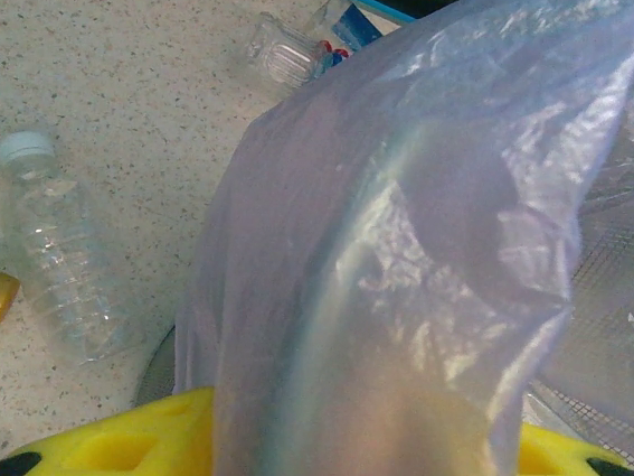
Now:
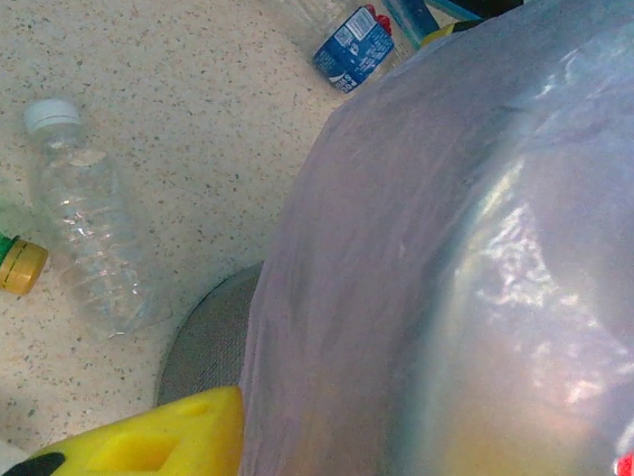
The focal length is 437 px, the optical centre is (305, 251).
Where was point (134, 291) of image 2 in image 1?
[106, 317]
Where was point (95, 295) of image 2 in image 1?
[66, 322]
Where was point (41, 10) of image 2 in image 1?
[16, 47]
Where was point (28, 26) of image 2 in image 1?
[2, 62]
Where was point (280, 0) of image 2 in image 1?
[252, 28]
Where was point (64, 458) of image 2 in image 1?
on the gripper
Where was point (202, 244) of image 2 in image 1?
[179, 268]
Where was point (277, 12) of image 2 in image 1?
[250, 39]
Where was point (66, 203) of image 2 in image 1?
[38, 232]
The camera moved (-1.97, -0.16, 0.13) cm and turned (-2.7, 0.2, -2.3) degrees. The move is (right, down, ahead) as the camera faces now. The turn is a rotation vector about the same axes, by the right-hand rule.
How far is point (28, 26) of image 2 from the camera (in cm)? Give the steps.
In image 1: (2, 62)
Lens distortion: small
Corrected for the turn = (2, 62) rotated by (2.7, -0.2, 2.3) degrees = (1, 24)
Shift in x = 1 - 28 = -27 px
Pixels from centre = 1 - 305 = -304 px
Depth = (focal length · move right - pixels from centre · move ahead) / shift = (437 · (-1.97) - (-304) · 0.13) / (-27) = (-860.89 - (-39.52)) / (-27) = -821.37 / (-27) = 30.4 cm
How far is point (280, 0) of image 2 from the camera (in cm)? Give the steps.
In image 1: (252, 28)
Lens distortion: small
Corrected for the turn = (252, 28) rotated by (2.7, -0.2, 2.3) degrees = (259, -1)
Shift in x = 259 - 280 = -21 px
Pixels from centre = 259 - 305 = -46 px
Depth = (focal length · move right - pixels from centre · move ahead) / shift = (437 · (-1.97) - (-46) · 0.13) / (-21) = (-860.89 - (-5.98)) / (-21) = -854.91 / (-21) = 40.7 cm
